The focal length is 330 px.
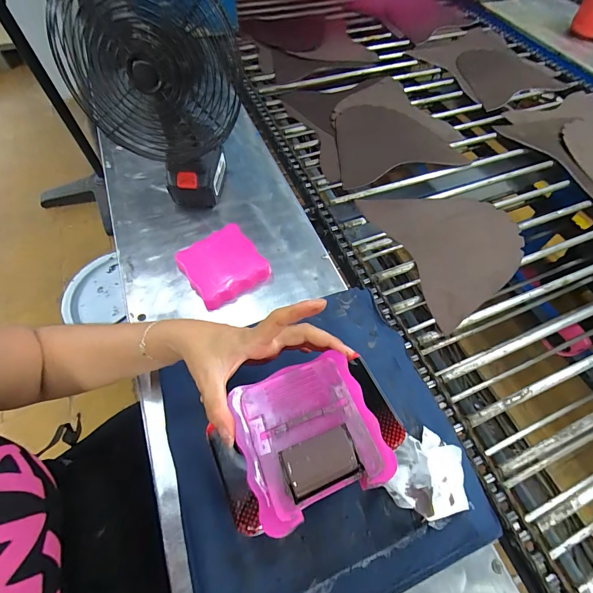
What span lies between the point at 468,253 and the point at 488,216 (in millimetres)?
118

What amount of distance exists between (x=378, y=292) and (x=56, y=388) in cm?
41.9

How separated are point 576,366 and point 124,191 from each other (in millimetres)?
726

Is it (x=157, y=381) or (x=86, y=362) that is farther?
(x=157, y=381)

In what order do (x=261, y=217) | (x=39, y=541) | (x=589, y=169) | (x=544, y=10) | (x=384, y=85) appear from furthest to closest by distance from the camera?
1. (x=544, y=10)
2. (x=384, y=85)
3. (x=589, y=169)
4. (x=261, y=217)
5. (x=39, y=541)

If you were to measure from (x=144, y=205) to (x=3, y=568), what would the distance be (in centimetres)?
47.1

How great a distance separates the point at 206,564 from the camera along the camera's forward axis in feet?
1.042

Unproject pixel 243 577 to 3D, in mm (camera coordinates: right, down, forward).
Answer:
(-47, 254, 318)

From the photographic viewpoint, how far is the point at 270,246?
1.684ft

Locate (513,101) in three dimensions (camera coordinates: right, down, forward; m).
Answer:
(0.516, -0.465, 0.763)

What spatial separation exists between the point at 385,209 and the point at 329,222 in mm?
105

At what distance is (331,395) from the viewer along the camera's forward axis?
279 millimetres

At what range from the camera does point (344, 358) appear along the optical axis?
29.9 cm

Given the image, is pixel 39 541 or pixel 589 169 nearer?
pixel 39 541

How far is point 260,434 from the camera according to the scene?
0.263 meters

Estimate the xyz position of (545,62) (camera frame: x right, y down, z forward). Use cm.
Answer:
(68.4, -64.5, 87.6)

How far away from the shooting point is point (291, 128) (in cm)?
68.5

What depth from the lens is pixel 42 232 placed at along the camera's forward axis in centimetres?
154.4

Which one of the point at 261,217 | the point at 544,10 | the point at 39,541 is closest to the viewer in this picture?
the point at 39,541

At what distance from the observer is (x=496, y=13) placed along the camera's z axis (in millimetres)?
1023

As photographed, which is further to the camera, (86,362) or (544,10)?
(544,10)

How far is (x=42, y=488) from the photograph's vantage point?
0.831ft

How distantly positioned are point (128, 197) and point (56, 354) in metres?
0.307
